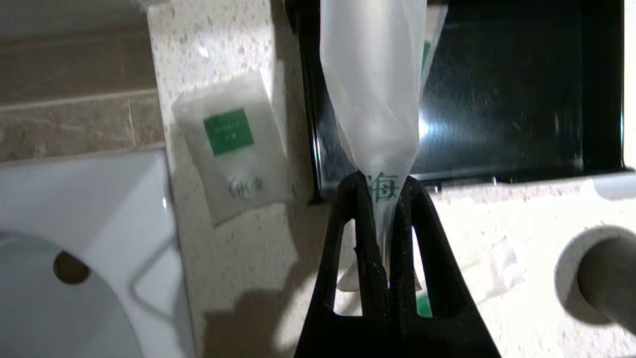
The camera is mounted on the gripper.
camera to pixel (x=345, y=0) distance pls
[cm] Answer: 12.5 cm
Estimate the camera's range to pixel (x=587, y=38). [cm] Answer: 28.6 cm
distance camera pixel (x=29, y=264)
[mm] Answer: 918 mm
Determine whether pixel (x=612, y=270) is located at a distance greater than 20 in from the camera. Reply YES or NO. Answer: NO
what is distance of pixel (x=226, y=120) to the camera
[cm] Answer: 30.1 cm
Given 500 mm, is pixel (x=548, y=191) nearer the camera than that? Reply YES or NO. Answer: YES
